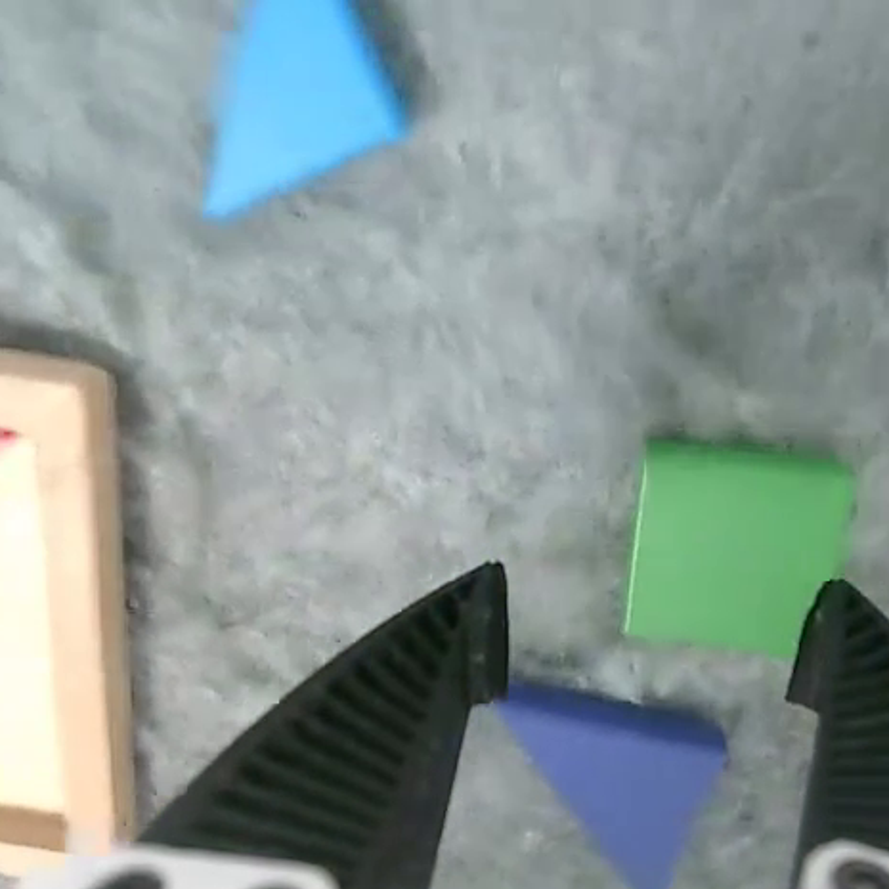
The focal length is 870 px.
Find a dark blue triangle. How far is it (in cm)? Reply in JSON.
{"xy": [616, 771], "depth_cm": 17.7}
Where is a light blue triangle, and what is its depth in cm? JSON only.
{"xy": [301, 96], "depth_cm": 12.2}
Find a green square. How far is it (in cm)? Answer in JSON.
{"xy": [738, 543], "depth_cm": 15.1}
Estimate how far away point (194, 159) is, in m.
0.135
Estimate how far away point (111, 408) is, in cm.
15.1
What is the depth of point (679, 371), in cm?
14.7
